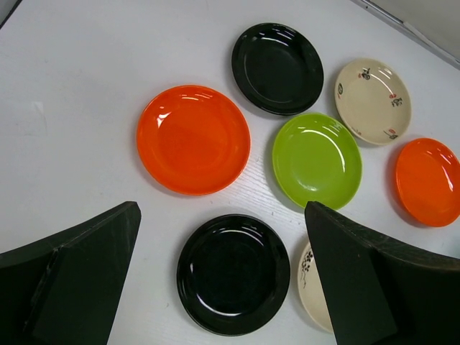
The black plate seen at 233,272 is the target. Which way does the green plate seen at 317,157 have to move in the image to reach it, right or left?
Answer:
Left.
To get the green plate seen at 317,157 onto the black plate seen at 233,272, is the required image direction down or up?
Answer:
Down.
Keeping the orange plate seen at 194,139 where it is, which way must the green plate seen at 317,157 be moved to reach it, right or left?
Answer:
Left.
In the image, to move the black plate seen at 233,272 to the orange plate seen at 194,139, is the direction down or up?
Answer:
Up.
